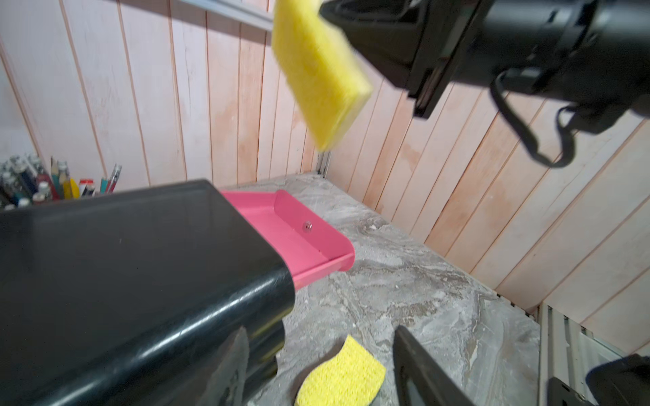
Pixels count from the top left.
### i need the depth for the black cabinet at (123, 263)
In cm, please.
Approx. 15.5 centimeters

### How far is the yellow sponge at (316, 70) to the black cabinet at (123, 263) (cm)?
Approx. 18.6 centimeters

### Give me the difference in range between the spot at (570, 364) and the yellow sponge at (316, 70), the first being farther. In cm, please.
Approx. 23.4 centimeters

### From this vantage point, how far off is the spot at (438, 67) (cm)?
Approx. 13.8 centimeters

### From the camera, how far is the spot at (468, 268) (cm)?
Approx. 61.6 centimeters

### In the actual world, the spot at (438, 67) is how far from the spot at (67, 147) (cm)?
Approx. 56.9 centimeters

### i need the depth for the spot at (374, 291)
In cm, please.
Approx. 43.6 centimeters

